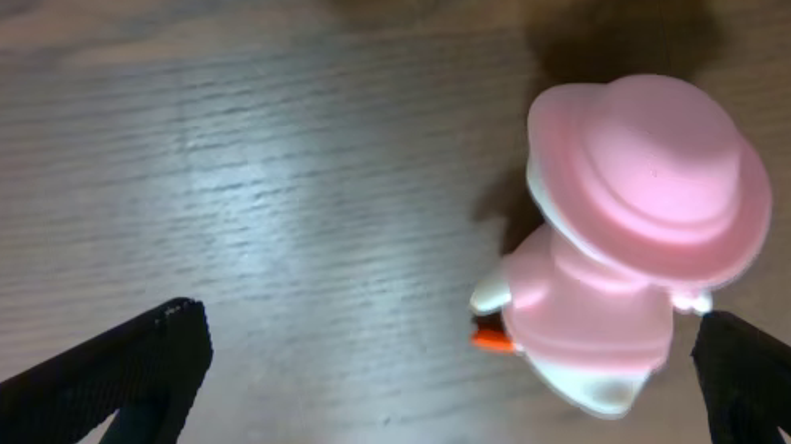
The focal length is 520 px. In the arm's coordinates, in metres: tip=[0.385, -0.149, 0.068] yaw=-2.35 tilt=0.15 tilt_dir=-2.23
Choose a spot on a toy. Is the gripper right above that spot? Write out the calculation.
Toy: pixel (646, 168)
Spot straight below the gripper: (412, 165)
Offset right in the image ≈ 0.049 m
Offset up in the image ≈ 0.020 m
Image right, in the arm's axes = (cos(yaw), sin(yaw)) = (cos(-2.35), sin(-2.35)) = (-0.703, -0.711)
Image up, in the arm's axes = (-sin(yaw), cos(yaw)) = (0.711, -0.703)
Move = offset right × image right + offset up × image up = 0.049 × (-0.703, -0.711) + 0.020 × (0.711, -0.703) = (-0.020, -0.049) m
New position = tip + move = (0.385, -0.149) + (-0.020, -0.049) = (0.365, -0.198) m
Distance to move = √((-0.020)² + (-0.049)²) = 0.053 m
Lined up (within 0.02 m)? 0.053 ≥ 0.02, so no
